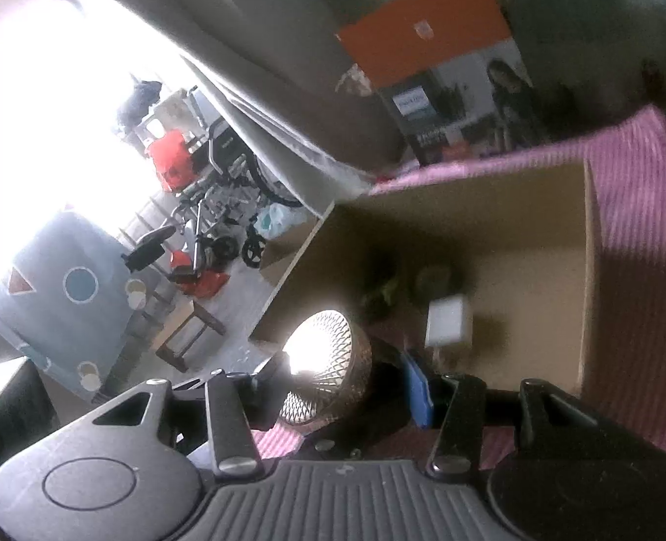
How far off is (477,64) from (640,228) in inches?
28.50

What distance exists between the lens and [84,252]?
176.9cm

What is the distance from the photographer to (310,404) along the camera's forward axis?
12.9 cm

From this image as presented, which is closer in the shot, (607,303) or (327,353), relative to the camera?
(327,353)

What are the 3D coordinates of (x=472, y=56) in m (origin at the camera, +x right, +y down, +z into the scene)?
(0.357, -0.560, 0.784)

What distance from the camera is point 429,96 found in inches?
36.26

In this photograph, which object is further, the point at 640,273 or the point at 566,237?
the point at 566,237

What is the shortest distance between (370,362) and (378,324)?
0.288m

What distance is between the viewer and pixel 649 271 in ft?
0.812

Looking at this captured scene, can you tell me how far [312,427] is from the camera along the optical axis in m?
0.128

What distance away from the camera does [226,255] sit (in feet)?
6.614

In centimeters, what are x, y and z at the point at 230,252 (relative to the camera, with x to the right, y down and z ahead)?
(-57.5, -10.3, 200.2)

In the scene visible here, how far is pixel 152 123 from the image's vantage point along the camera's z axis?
2.133 meters

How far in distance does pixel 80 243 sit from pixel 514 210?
2178 millimetres

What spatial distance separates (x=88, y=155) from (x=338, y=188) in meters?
1.638

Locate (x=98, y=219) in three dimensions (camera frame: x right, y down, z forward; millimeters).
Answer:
(-1431, -309, 1884)

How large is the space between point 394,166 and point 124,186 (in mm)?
1695

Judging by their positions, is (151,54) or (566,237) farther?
(151,54)

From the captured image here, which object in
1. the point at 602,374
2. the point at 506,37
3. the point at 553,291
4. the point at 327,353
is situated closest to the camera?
the point at 327,353

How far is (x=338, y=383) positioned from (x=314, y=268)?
0.299 metres

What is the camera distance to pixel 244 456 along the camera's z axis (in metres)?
0.060

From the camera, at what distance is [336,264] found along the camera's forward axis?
1.466ft

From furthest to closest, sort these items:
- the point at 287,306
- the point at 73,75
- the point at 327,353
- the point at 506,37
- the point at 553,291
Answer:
the point at 73,75 → the point at 506,37 → the point at 287,306 → the point at 553,291 → the point at 327,353
